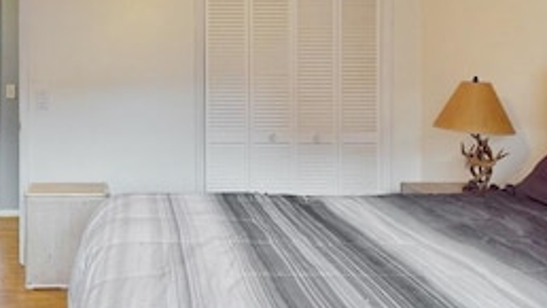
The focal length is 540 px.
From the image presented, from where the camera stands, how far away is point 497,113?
3022 mm

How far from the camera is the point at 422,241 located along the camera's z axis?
1.91 metres

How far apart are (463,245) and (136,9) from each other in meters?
2.36

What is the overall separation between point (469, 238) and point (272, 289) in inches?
31.2

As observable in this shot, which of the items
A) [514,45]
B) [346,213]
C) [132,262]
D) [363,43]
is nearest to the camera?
[132,262]

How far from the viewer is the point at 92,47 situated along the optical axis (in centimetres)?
331

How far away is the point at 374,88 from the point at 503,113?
1039 millimetres

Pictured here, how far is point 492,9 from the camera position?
3317 millimetres

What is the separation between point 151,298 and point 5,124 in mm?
3453

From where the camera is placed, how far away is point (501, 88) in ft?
10.9

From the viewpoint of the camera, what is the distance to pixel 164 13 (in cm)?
343

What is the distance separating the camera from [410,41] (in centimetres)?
399

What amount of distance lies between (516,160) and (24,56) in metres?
2.84

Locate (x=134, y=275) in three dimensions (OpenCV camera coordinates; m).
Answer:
(-0.37, 0.32, 1.44)

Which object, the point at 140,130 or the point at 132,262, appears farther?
the point at 140,130

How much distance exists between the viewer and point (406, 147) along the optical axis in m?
4.08

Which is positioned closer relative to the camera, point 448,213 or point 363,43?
point 448,213

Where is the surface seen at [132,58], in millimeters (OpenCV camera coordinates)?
(-924, -619, 3412)

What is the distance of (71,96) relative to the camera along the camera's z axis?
332 centimetres

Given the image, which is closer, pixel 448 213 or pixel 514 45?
pixel 448 213

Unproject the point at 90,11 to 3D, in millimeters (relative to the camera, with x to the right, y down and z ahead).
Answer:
(-1180, -914, 3265)

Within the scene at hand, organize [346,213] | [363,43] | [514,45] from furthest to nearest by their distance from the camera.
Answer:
[363,43] > [514,45] > [346,213]

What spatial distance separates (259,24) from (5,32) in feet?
7.15
